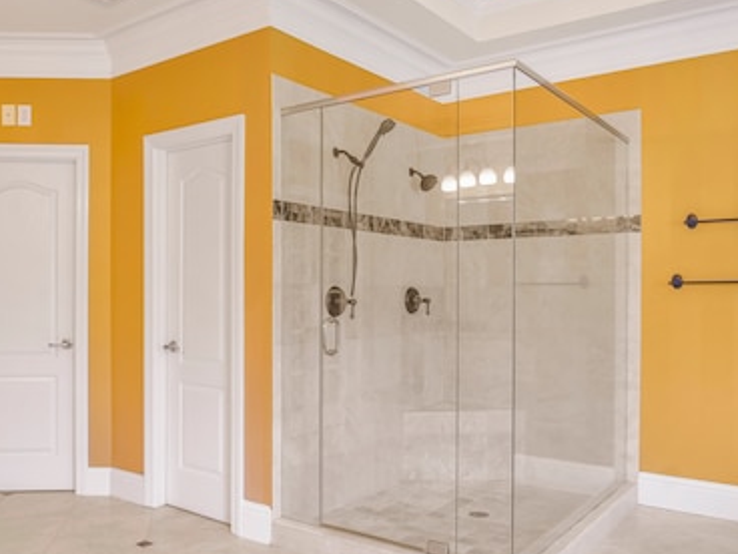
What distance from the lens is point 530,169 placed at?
334 centimetres

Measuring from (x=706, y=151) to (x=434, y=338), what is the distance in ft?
6.26

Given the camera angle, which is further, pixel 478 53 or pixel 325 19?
pixel 478 53

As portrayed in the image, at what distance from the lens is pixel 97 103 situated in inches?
159

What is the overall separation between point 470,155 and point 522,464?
4.44 ft

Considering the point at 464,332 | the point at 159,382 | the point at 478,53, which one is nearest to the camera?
the point at 464,332

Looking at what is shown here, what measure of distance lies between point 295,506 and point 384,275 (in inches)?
49.1

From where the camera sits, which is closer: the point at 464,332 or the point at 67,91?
the point at 464,332

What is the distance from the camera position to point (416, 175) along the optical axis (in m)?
3.57

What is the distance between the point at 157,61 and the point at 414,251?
1.79 m

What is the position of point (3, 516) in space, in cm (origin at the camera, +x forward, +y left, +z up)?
(350, 196, -129)

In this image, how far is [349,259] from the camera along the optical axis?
11.9 ft

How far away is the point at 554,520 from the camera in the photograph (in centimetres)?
337

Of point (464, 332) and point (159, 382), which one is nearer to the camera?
point (464, 332)

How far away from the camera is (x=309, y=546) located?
10.4 ft

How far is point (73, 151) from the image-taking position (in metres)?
4.00

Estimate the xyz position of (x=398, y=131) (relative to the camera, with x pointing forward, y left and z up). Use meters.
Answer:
(3.57, -0.13, 0.72)

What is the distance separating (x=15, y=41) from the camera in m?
3.88

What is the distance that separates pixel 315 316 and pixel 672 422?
7.02 feet

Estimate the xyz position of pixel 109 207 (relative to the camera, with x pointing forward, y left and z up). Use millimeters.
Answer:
(4044, 1550, 413)

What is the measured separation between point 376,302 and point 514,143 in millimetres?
1102

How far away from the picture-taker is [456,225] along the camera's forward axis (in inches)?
128

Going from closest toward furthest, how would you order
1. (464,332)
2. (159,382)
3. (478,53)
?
(464,332) → (159,382) → (478,53)
